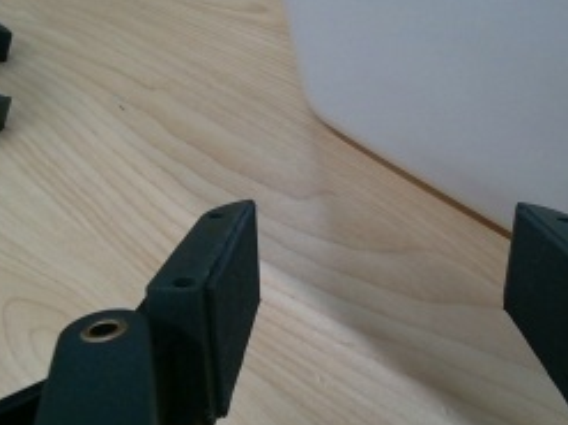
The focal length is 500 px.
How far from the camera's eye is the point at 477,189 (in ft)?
0.630

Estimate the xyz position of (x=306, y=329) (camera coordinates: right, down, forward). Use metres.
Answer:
(0.009, 0.046, 0.197)

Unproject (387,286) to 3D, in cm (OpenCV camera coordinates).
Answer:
(4.3, 3.0, 20.1)

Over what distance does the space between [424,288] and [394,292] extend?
12 mm

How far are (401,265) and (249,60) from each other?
166 millimetres

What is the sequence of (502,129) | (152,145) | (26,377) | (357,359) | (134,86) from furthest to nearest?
(134,86) > (152,145) > (26,377) > (357,359) > (502,129)

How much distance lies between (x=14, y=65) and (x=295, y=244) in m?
0.239

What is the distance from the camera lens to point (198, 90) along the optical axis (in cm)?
29.6

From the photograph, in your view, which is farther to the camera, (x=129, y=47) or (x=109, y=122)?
(x=129, y=47)

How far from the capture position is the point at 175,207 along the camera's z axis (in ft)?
0.809

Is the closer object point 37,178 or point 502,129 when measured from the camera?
point 502,129

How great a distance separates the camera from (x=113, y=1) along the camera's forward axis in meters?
0.372

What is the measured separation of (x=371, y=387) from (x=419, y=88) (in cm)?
11.0

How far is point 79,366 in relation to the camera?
0.213ft

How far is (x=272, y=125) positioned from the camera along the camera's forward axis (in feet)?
0.883

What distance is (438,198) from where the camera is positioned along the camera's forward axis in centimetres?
22.3

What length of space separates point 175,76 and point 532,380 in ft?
0.819

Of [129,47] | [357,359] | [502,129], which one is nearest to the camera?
[502,129]

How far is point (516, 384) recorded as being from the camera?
0.169 metres

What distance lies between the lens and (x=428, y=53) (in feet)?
0.535

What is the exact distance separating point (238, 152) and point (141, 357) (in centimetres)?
20.2

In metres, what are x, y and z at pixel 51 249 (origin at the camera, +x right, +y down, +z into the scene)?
(-0.107, 0.017, 0.245)

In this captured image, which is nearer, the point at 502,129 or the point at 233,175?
the point at 502,129
